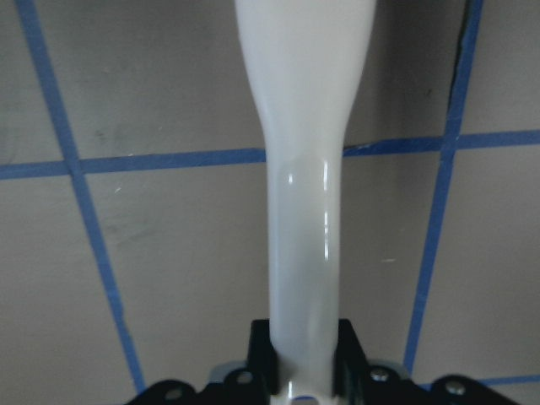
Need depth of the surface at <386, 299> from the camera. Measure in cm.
31.2 cm
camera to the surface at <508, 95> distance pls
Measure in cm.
23.6 cm
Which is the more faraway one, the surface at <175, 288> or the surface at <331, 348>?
the surface at <175, 288>
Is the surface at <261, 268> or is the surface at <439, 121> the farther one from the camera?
the surface at <261, 268>
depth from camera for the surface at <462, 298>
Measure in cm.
31.4 cm
